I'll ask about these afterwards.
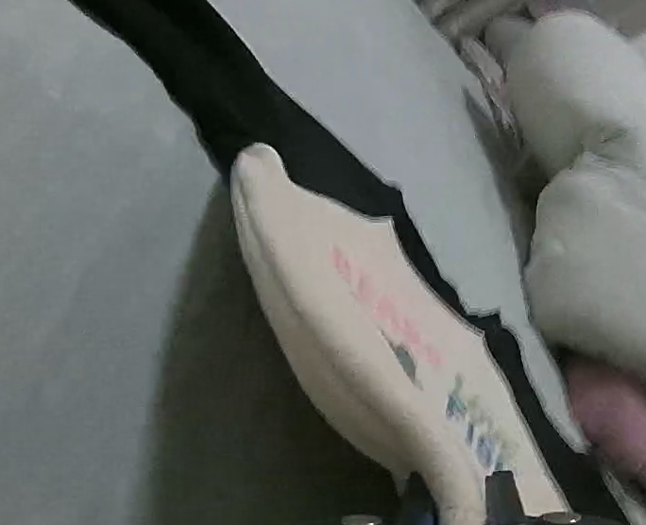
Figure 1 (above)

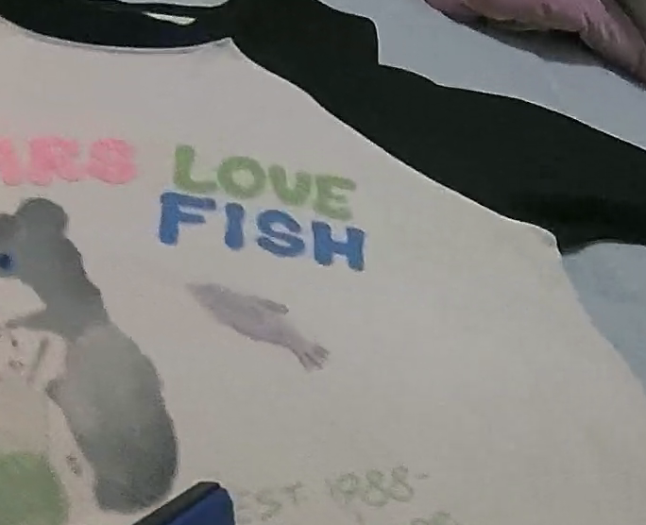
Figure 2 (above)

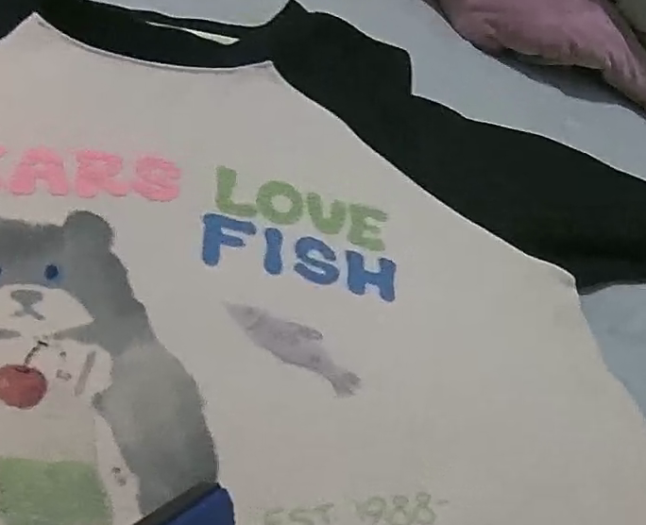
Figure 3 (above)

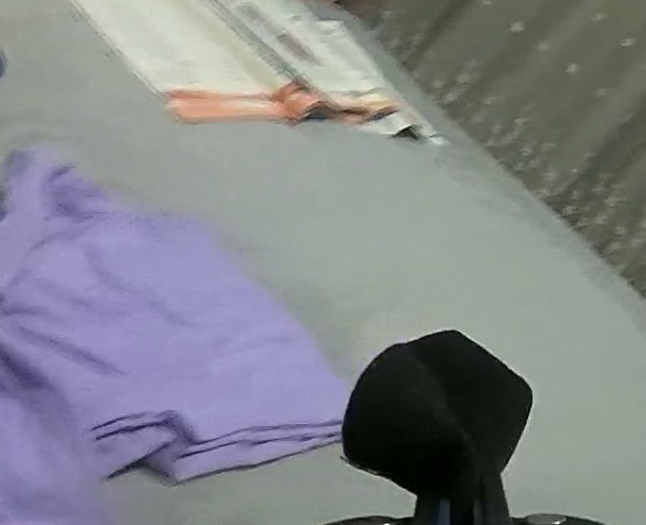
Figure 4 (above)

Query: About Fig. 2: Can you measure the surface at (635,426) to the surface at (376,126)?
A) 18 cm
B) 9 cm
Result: A)
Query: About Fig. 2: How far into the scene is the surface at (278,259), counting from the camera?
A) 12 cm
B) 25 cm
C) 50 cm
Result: B)
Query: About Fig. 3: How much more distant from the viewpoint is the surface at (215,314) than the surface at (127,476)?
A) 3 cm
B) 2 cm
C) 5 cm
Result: C)
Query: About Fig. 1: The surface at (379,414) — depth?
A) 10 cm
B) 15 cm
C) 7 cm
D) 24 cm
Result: B)
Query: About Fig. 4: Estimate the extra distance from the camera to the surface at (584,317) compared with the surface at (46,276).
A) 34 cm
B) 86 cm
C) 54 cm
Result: C)
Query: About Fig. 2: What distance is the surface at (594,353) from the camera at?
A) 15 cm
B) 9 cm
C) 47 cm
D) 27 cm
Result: D)
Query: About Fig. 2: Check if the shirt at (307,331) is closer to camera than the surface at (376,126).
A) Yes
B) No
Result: A)
